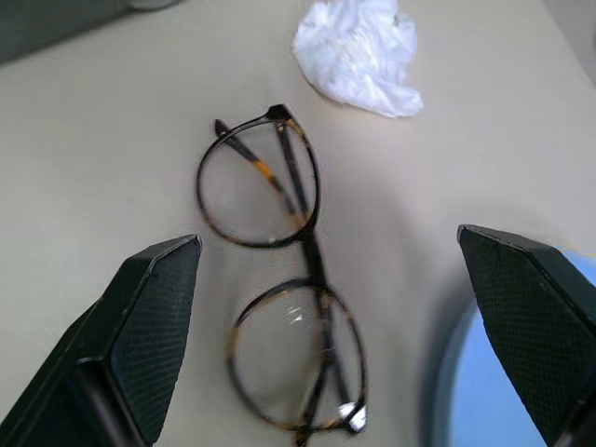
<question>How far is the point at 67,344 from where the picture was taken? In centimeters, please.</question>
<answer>Estimated at 6 centimeters.</answer>
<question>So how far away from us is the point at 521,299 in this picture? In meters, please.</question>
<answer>Looks like 0.07 meters.</answer>
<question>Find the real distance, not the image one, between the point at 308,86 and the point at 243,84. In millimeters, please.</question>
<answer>The distance is about 35 millimeters.</answer>
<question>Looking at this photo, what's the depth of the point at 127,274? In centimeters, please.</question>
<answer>Approximately 7 centimeters.</answer>
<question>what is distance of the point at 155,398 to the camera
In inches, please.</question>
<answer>About 3 inches.</answer>
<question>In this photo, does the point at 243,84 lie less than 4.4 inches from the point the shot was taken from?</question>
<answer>Nope</answer>
